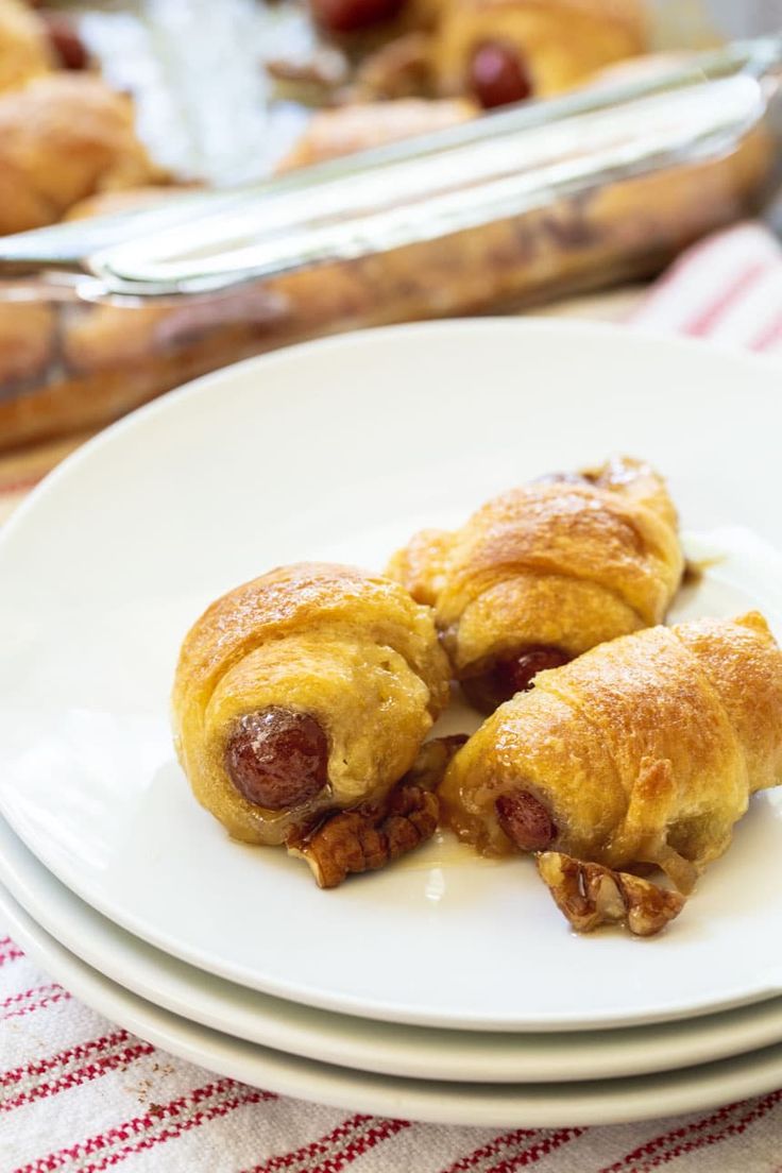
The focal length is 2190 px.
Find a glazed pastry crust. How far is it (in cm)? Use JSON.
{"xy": [550, 565], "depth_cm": 41.9}
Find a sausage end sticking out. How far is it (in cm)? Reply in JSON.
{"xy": [510, 676], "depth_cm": 41.5}
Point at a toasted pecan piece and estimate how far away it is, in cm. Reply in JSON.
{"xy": [378, 821], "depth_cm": 38.5}
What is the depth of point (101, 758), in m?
0.408
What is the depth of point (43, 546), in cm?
46.1
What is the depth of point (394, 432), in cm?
50.8
